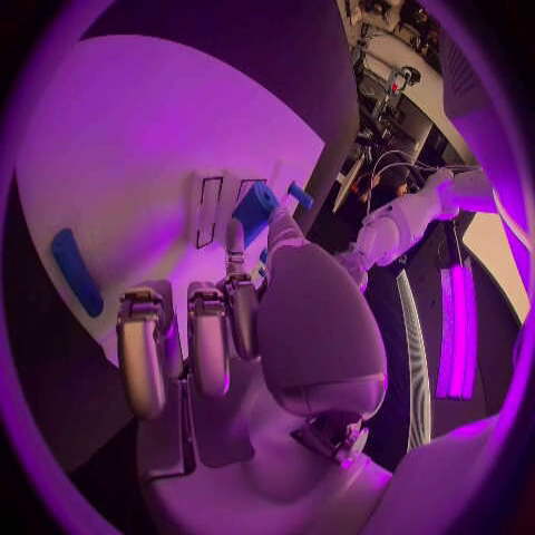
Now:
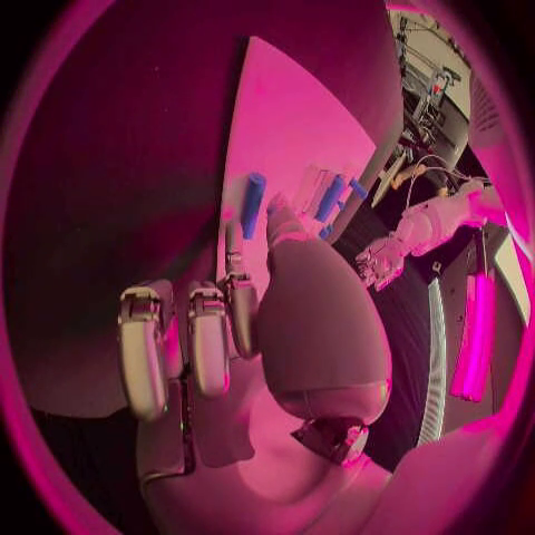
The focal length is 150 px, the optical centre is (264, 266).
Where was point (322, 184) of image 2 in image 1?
[222, 201]
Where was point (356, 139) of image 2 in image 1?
[285, 129]
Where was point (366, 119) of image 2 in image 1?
[299, 100]
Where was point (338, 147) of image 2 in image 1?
[248, 140]
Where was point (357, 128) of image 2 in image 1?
[284, 111]
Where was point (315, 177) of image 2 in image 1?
[200, 194]
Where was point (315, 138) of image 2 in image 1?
[184, 132]
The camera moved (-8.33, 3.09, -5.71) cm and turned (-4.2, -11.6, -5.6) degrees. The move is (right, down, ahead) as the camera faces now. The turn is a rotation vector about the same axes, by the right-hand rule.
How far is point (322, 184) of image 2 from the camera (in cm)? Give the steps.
In image 1: (222, 201)
Lens distortion: too large to triangulate
Depth ≈ 18.0 cm
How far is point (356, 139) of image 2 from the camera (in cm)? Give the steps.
In image 1: (285, 129)
Lens distortion: too large to triangulate
Depth ≈ 18.5 cm
